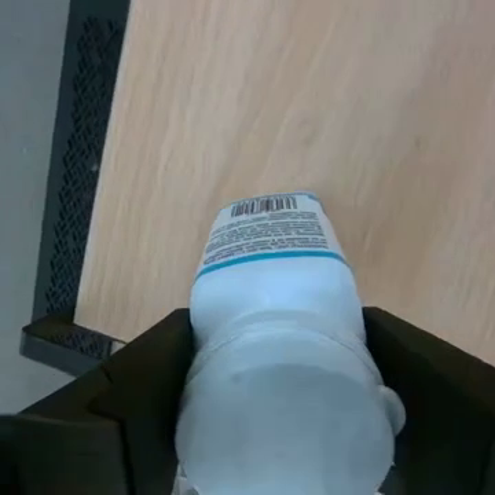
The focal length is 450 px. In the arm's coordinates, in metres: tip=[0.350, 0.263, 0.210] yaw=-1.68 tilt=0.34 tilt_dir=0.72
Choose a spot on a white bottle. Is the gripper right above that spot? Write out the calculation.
White bottle: at (281, 359)
Spot straight below the gripper: (276, 329)
Error right in the picture: about 0.007 m
Error up in the picture: about 0.007 m (measured in the arm's xy plane; from this camera angle, the point appears below the landing spot)
Picture right, in the arm's axes = (cos(yaw), sin(yaw)) = (cos(-1.68), sin(-1.68)) = (-0.109, -0.994)
Picture up, in the arm's axes = (-sin(yaw), cos(yaw)) = (0.994, -0.109)
Move = error right * picture right + error up * picture up = 0.007 * (-0.109, -0.994) + 0.007 * (0.994, -0.109) = (0.006, -0.008) m
Goal = tip + move = (0.350, 0.263) + (0.006, -0.008) = (0.356, 0.255) m
Length of the move = sqrt(0.006^2 + (-0.008)^2) = 0.010 m
Lined up (within 0.02 m)? 0.010 < 0.02, so yes
